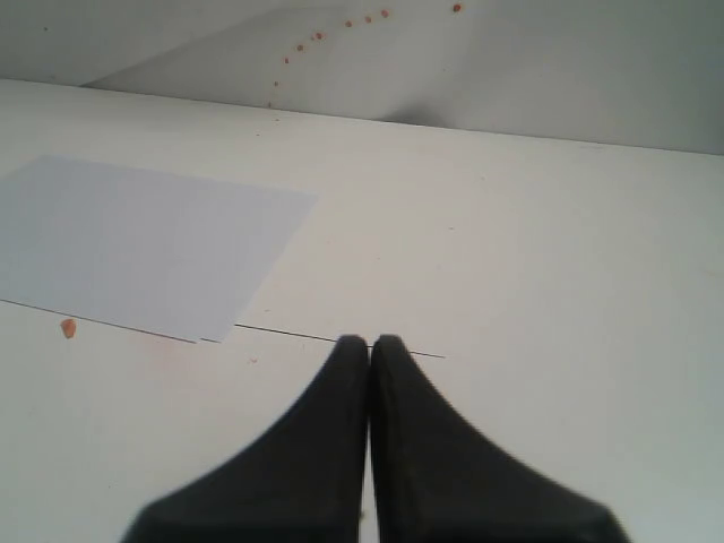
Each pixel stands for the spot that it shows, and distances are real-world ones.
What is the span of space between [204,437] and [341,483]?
10.81 inches

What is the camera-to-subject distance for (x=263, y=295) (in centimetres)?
41.4

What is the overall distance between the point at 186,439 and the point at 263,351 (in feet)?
0.25

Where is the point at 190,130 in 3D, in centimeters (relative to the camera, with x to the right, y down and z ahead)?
(-20.3, -14.2, 66.8)

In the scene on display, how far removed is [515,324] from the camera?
1.304ft

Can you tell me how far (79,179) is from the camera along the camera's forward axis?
1.831 ft

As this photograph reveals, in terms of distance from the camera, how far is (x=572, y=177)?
1.947 ft

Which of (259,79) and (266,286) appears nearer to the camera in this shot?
(266,286)

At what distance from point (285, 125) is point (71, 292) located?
35.8cm

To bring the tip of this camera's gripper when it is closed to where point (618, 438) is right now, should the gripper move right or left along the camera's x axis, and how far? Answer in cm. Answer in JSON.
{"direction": "right", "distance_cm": 14.5}

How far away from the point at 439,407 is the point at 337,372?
20mm

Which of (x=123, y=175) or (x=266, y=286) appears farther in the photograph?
(x=123, y=175)

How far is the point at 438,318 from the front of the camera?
39.9 centimetres

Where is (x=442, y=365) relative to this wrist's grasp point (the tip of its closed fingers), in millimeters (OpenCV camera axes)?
(52, 42, 241)

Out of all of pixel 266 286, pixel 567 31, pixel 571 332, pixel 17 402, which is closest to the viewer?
pixel 17 402

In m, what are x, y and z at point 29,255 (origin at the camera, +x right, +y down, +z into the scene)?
(-0.264, 0.004, 0.449)

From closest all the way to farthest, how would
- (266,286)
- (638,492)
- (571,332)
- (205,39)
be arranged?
(638,492) < (571,332) < (266,286) < (205,39)

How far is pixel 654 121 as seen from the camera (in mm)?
637

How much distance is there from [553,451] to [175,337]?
9.65 inches

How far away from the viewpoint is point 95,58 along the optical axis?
75.0cm

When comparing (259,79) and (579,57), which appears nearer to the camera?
(579,57)

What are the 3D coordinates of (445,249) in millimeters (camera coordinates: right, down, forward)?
(72, 0, 473)

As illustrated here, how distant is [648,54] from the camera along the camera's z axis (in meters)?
0.60

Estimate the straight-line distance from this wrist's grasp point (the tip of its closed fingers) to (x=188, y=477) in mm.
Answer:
211

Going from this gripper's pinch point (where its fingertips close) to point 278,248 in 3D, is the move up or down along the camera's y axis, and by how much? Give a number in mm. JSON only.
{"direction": "up", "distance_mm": 35}

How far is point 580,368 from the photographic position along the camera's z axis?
1.194 ft

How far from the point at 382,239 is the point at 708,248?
0.924ft
